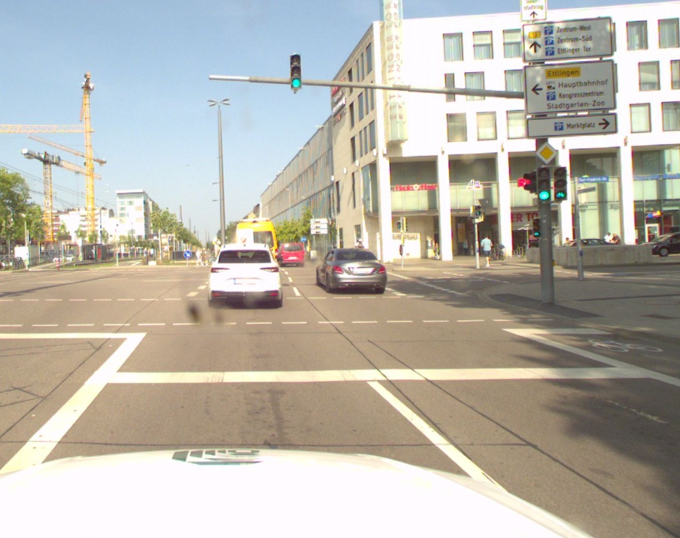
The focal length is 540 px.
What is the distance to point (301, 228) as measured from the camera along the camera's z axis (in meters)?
74.7

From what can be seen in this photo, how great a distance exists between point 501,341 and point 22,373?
706 cm

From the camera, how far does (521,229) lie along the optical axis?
57.9 m

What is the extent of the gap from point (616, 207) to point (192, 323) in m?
53.7

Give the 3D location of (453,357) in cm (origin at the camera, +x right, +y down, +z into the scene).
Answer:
(141, 116, 785)

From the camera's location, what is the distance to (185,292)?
17.4m

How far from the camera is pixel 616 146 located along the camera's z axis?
2076 inches

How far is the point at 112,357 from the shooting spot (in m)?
7.09

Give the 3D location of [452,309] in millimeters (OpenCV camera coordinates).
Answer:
(2397, 905, 13433)

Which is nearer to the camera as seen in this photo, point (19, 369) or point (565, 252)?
point (19, 369)

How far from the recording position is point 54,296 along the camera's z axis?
14922 millimetres

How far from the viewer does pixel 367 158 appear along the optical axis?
52321 millimetres

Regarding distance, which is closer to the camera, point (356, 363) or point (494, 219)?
point (356, 363)

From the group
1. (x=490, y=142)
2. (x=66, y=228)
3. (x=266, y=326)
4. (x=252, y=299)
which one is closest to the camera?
(x=266, y=326)

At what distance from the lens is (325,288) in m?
19.3

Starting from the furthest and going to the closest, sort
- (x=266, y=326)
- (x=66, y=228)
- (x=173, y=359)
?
1. (x=66, y=228)
2. (x=266, y=326)
3. (x=173, y=359)

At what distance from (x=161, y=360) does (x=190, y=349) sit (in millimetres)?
836

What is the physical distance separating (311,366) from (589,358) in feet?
12.1

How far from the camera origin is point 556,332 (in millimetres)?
10289

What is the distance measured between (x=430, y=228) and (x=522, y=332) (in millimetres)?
47431

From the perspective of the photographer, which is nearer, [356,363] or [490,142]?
[356,363]

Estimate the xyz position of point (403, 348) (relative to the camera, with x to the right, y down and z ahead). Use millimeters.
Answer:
(820, 1141, 8379)

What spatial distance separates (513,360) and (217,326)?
501cm
